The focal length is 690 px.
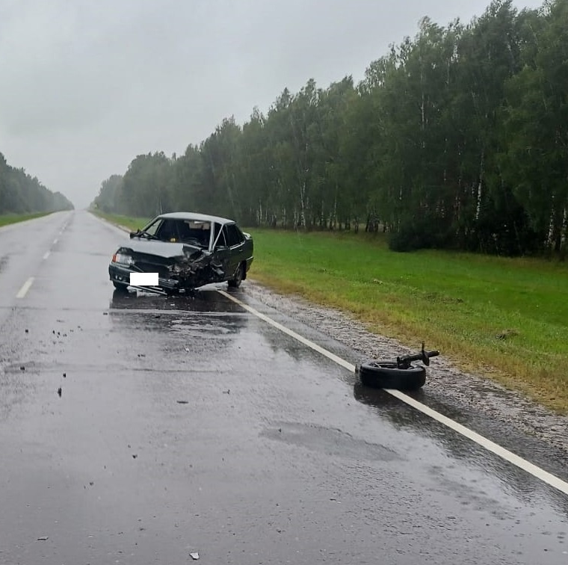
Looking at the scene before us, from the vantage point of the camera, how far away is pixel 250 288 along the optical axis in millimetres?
17087

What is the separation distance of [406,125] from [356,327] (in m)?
32.3

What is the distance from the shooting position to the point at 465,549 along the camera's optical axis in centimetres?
357

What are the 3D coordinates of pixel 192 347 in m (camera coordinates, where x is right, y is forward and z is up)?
(-1.19, 8.94, -0.84)

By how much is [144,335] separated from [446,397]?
14.6 ft

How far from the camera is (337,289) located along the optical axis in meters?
17.7

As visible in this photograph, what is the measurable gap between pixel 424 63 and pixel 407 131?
4.18 meters

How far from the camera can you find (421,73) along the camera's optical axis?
137 feet

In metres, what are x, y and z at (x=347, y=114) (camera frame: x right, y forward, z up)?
(4.81, 52.48, 12.77)

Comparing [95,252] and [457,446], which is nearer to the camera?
[457,446]

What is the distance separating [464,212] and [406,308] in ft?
86.8

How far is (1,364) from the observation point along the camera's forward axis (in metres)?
7.35

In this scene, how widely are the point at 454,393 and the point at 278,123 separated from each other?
2533 inches

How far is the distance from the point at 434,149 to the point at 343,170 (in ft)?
38.3

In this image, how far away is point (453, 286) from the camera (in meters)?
21.8

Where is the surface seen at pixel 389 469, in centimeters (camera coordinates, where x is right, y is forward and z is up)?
(72, 473, -129)

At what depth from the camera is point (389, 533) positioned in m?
3.72

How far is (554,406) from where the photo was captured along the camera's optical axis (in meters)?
6.87

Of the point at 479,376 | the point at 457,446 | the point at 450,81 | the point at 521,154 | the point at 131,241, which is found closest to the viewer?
the point at 457,446

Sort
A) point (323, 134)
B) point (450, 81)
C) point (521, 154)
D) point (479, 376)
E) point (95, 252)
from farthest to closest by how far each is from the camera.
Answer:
point (323, 134) → point (450, 81) → point (521, 154) → point (95, 252) → point (479, 376)

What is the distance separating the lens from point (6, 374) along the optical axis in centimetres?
689

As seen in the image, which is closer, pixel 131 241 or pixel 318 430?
pixel 318 430

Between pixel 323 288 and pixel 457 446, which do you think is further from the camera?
pixel 323 288
